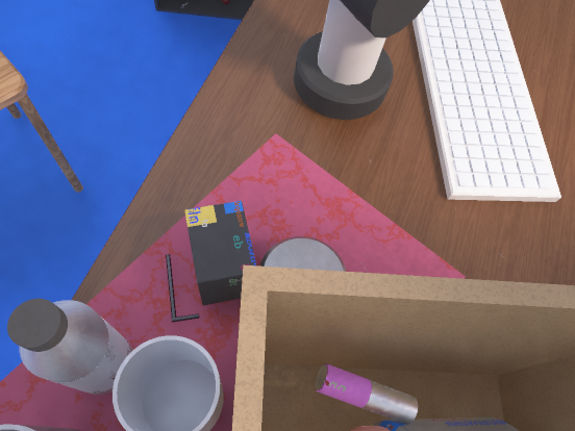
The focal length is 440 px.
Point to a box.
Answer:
(220,250)

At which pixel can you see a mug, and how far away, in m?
(164, 399), 0.375 m

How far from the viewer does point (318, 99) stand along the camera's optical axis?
1.729ft

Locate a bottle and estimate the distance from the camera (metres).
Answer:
(68, 344), 0.273 metres

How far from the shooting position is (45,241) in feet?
4.44

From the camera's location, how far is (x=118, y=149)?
60.45 inches

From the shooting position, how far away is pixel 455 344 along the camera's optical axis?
302 mm

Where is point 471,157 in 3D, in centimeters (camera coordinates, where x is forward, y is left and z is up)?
(52.1, -21.1, 6.5)

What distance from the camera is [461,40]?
0.61 meters

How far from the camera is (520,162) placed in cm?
52.4

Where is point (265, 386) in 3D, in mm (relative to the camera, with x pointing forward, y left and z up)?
(391, 20, -156)

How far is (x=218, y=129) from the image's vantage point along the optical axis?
52.2cm

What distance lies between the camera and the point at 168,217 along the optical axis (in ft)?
1.52
